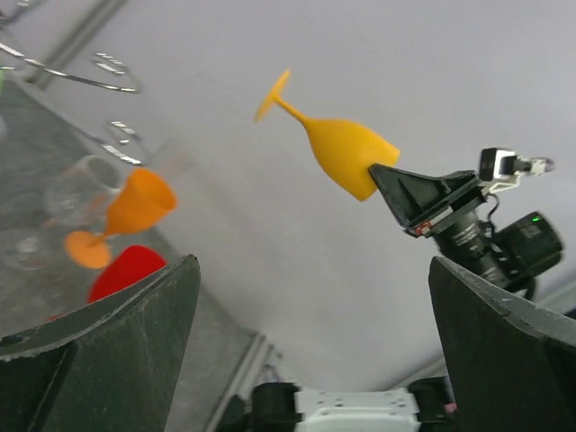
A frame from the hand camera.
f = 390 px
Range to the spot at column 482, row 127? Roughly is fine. 72 centimetres.
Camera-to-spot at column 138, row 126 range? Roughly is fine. 86 centimetres.
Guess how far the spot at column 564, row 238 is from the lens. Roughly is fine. 73 centimetres.
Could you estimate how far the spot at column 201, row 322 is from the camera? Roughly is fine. 78 centimetres.
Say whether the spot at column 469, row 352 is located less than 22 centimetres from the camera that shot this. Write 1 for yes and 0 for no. 1
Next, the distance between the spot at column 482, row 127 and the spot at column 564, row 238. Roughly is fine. 28 centimetres.
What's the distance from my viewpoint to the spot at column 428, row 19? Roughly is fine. 70 centimetres.
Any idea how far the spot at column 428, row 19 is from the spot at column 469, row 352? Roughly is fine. 75 centimetres.
